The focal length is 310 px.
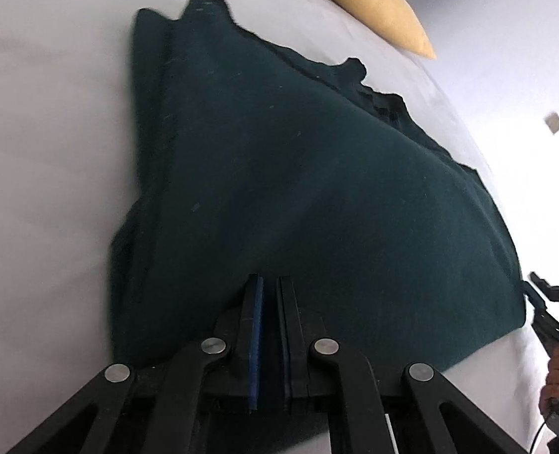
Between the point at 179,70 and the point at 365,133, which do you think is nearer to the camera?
the point at 179,70

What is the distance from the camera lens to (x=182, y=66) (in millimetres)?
153

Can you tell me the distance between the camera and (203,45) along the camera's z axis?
0.565ft

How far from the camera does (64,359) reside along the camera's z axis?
0.082m

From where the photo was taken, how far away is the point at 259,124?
0.549 ft

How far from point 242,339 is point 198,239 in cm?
5.1

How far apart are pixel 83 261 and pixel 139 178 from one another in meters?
0.046

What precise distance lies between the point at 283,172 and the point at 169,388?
126mm

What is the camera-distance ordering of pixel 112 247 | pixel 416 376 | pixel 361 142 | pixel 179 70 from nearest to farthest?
pixel 416 376 < pixel 112 247 < pixel 179 70 < pixel 361 142

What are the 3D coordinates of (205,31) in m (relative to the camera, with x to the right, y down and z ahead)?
(-0.051, -0.137, 0.179)

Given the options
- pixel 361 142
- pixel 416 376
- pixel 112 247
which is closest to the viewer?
pixel 416 376

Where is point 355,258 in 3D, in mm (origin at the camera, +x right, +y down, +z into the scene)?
(45, 19, 176)

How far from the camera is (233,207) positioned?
0.448 feet

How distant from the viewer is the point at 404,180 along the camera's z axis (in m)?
0.235

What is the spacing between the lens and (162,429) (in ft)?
0.165

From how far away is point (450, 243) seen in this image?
0.835 feet

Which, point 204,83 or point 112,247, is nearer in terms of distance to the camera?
point 112,247

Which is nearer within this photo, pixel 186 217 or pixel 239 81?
pixel 186 217

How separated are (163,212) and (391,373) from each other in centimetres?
10.0

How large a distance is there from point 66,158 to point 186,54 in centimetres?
9.6

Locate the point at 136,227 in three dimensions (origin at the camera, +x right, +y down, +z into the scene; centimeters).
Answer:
(-5.7, 0.1, 11.2)

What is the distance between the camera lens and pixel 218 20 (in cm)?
19.2

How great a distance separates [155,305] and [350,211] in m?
0.128
